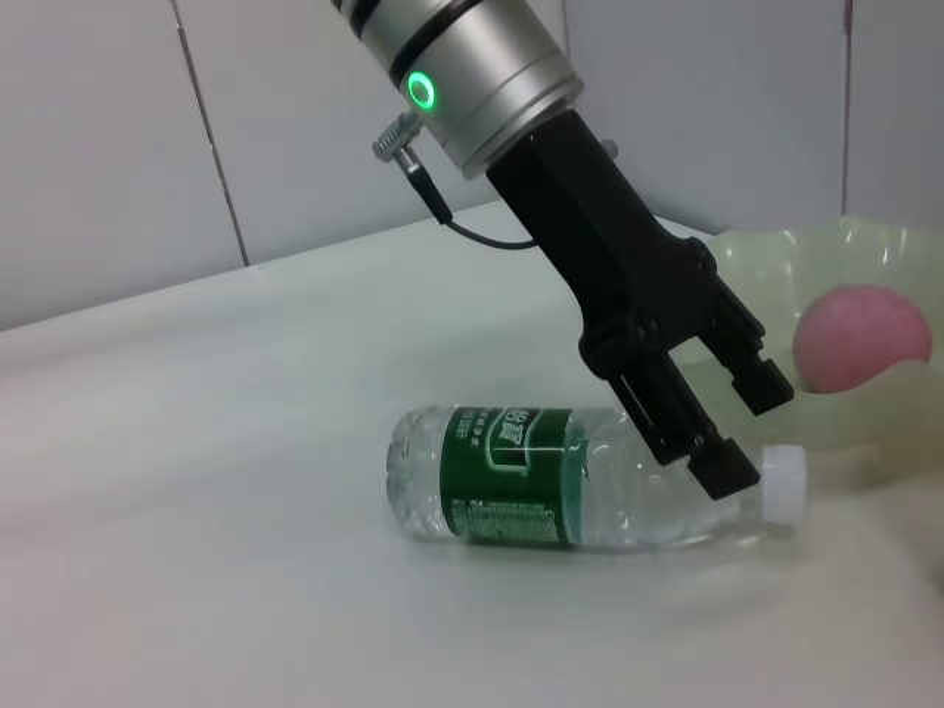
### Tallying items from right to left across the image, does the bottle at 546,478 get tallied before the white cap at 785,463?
no

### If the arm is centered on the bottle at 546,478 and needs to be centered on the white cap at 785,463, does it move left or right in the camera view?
right

